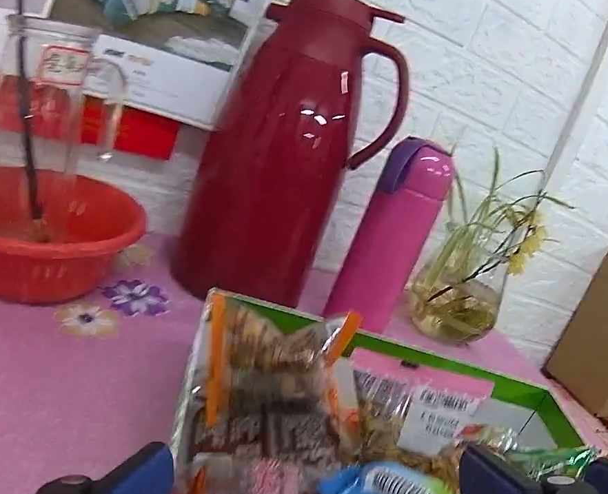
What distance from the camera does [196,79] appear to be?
46.8 centimetres

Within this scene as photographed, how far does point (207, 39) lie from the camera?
0.456 metres

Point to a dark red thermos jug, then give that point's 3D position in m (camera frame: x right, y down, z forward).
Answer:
(291, 149), at (-0.010, -0.083, 0.432)

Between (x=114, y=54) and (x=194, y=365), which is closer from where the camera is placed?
(x=194, y=365)

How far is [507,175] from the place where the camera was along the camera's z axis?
2.086 ft

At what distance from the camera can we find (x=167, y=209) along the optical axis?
0.535m

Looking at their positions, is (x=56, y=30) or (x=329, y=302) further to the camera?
(x=329, y=302)

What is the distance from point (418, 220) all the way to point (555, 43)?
0.361m

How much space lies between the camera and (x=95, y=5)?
0.412 metres

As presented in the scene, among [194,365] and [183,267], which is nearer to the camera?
[194,365]

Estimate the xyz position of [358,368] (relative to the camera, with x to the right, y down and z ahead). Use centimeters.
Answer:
(2.8, 6.3, 26.0)

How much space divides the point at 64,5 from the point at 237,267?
302 mm

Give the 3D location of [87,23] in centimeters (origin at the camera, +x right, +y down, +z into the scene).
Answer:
(-19.8, -21.5, 41.7)

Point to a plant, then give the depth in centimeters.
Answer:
[457,301], 55.0 centimeters

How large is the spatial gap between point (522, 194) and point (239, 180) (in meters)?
0.411

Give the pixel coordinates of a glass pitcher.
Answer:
(36, 232)

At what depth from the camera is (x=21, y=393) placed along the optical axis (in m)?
0.266

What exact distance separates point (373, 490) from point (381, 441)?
0.168 feet

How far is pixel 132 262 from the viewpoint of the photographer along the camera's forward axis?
0.469 metres

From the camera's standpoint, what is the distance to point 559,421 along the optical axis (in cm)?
33.9

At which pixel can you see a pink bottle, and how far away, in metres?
[395, 232], 0.441 metres
